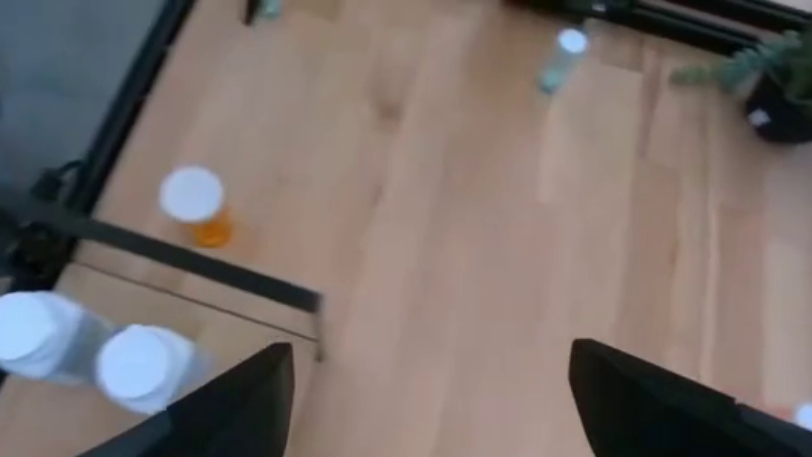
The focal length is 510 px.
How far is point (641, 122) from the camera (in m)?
0.527
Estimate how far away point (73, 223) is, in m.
0.247
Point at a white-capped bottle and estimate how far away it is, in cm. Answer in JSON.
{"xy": [39, 334], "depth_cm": 27.9}
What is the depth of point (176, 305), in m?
0.375
